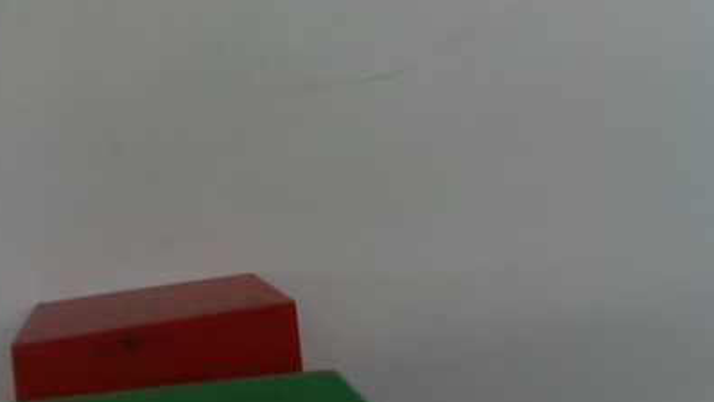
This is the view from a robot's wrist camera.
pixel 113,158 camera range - 18.6 centimeters
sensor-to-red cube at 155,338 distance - 16.2 centimeters
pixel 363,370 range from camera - 20.3 centimeters
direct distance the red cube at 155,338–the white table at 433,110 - 8.3 centimeters
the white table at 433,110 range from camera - 19.5 centimeters
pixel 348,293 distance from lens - 19.8 centimeters
